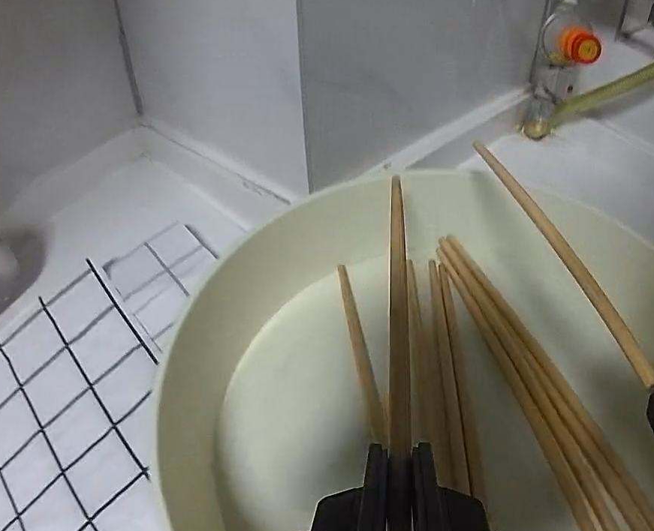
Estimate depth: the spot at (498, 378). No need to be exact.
23 centimeters

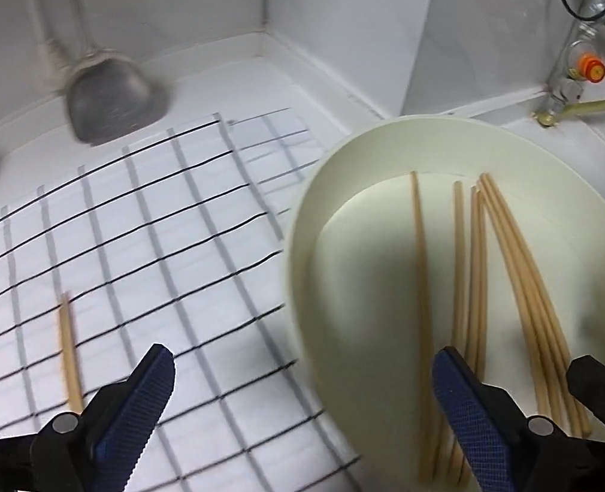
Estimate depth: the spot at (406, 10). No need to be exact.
24 centimeters

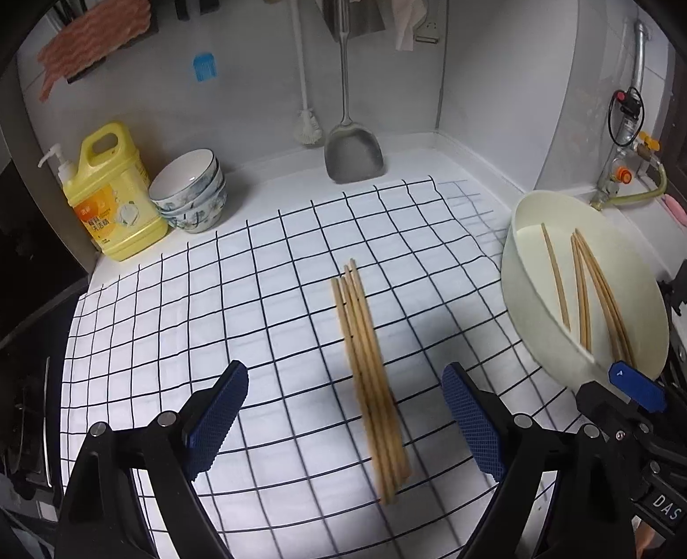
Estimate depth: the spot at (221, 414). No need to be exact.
8 centimeters

